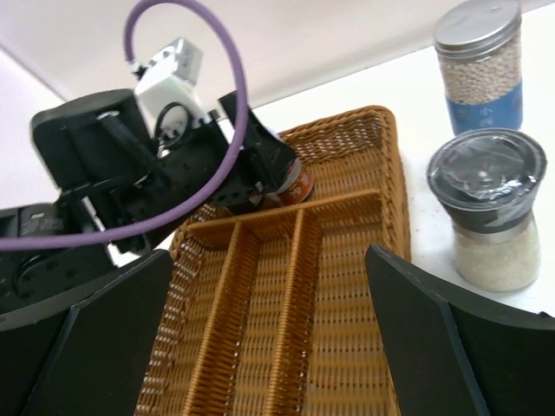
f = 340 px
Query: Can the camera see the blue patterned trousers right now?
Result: nope
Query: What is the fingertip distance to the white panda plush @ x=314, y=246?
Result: not in view
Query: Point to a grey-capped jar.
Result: x=488, y=208
